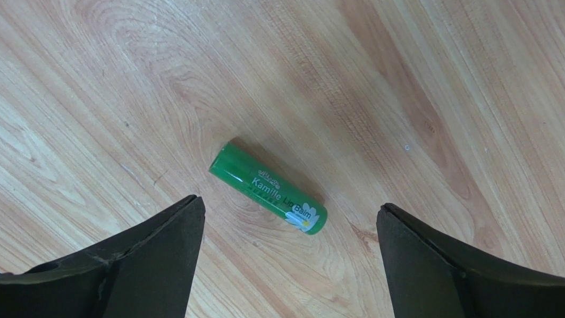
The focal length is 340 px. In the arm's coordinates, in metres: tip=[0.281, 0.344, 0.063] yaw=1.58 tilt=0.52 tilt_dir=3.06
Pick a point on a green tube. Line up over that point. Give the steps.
Green tube: pixel (237, 168)
Where the gripper would land: (287, 178)
Offset right in the image ≈ -0.025 m
Offset up in the image ≈ 0.009 m
Image right, in the arm's axes = (cos(yaw), sin(yaw)) = (cos(1.58), sin(1.58)) = (-0.009, 1.000)
Image up, in the arm's axes = (-sin(yaw), cos(yaw)) = (-1.000, -0.009)
Move = offset right × image right + offset up × image up = -0.025 × (-0.009, 1.000) + 0.009 × (-1.000, -0.009) = (-0.009, -0.025) m
Goal = tip + move = (0.281, 0.344) + (-0.009, -0.025) = (0.272, 0.319) m
Length of the move = √((-0.009)² + (-0.025)²) = 0.027 m
Lined up before moving (within 0.02 m)? 0.027 ≥ 0.02, so no
